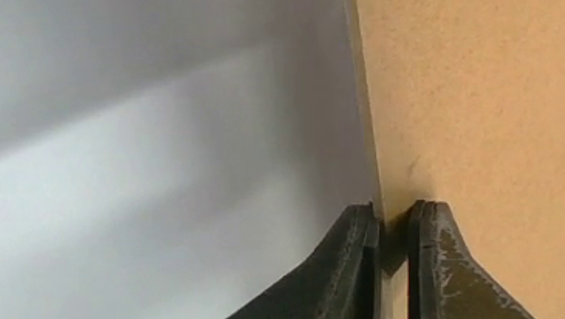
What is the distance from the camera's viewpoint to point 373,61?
0.132 m

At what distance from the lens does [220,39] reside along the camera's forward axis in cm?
18.3

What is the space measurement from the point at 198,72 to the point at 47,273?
6.2cm

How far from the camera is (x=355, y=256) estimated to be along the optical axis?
0.110m

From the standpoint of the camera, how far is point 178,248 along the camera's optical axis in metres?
0.205

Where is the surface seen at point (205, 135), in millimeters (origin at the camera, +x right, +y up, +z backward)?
(-20, 7, -193)

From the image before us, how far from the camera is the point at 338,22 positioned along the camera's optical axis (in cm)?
20.3

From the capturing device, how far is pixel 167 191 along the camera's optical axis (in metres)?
0.194

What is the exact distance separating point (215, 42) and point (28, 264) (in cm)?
7.0

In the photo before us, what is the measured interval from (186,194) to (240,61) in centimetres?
4.0

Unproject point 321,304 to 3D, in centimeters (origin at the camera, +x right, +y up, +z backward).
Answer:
(0.6, -1.9, -9.1)

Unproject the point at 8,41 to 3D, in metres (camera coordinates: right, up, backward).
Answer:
(-0.056, 0.025, -0.154)

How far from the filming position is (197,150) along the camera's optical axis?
19.4cm

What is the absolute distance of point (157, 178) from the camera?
0.190 m

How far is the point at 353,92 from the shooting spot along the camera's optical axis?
219 millimetres
